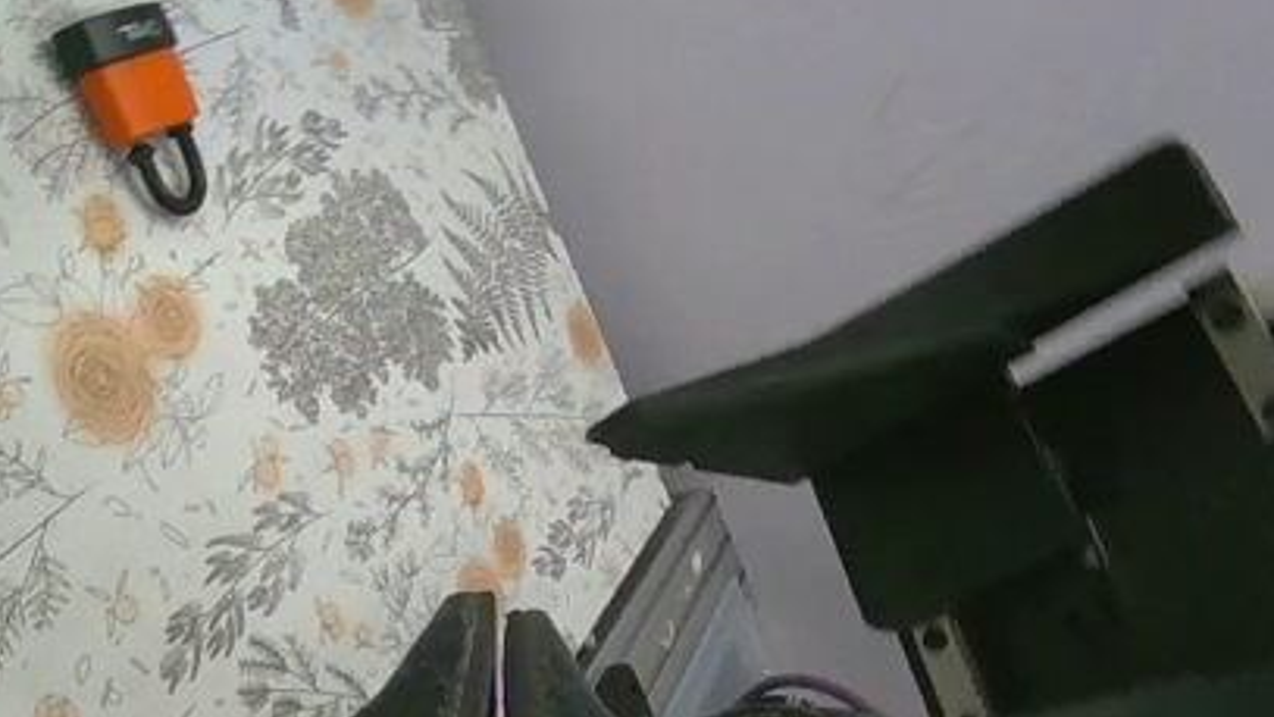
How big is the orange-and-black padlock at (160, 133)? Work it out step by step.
Real span ≈ 7.1 cm
Opposite edges: (102, 17), (197, 208)
Apparent span = √((197 − 102)² + (208 − 17)²) = 213 px
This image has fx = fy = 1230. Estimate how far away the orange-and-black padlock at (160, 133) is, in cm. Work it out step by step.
Depth = focal length × real span ÷ apparent span = 1230 × 7.1 ÷ 213 = 41.0 cm
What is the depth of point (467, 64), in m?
0.673
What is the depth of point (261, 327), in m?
0.477
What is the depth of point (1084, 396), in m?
0.245
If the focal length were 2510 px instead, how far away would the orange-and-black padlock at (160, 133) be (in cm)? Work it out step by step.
Depth = focal length × real span ÷ apparent span = 2510 × 7.1 ÷ 213 = 83.7 cm
